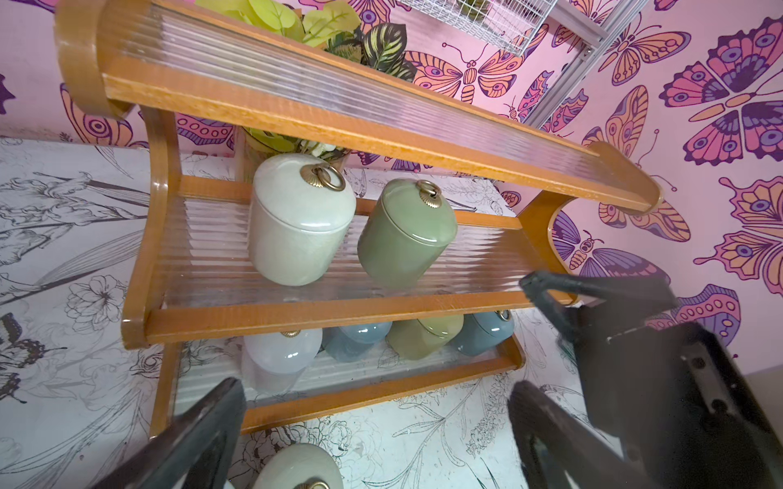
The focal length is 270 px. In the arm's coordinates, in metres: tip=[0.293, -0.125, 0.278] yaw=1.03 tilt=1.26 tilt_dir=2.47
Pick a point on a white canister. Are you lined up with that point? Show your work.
White canister: pixel (282, 353)
Spot straight below the gripper: (292, 466)
Error right in the image: about -0.028 m
Error up in the image: about 0.075 m
Image right, in the arm's axes = (cos(yaw), sin(yaw)) = (cos(1.03), sin(1.03)) = (0.515, 0.857)
Image up, in the arm's axes = (-sin(yaw), cos(yaw)) = (-0.857, 0.515)
Move = error right * image right + error up * image up = -0.028 * (0.515, 0.857) + 0.075 * (-0.857, 0.515) = (-0.079, 0.015) m
Target = tip + move = (0.293, -0.125) + (-0.079, 0.015) = (0.214, -0.110) m
Length of the move = sqrt((-0.079)^2 + 0.015^2) = 0.080 m
Lined up (within 0.02 m)? 0.080 >= 0.02, so no
